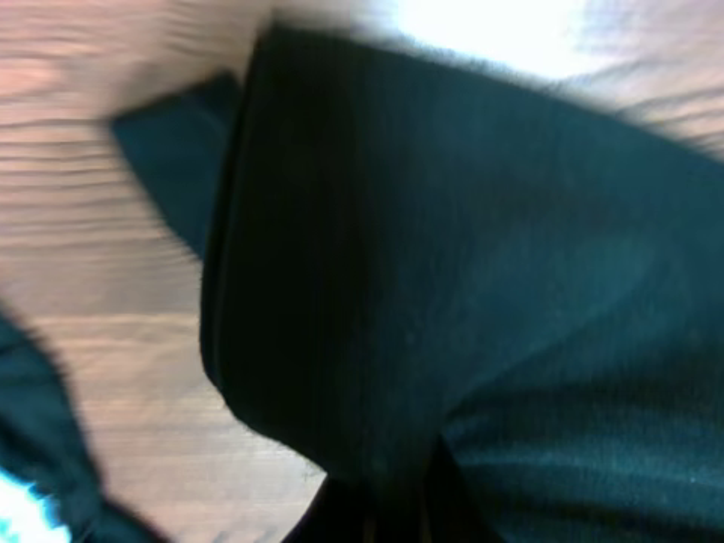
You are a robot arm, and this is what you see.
The range from the camera to the point at <110, 408> is 29.1 cm.
The range from the camera to the point at <634, 122> is 22.9 cm.
The range from the camera to the point at <168, 469> is 30.9 cm.
The range from the camera to the point at <156, 62> is 22.2 cm.
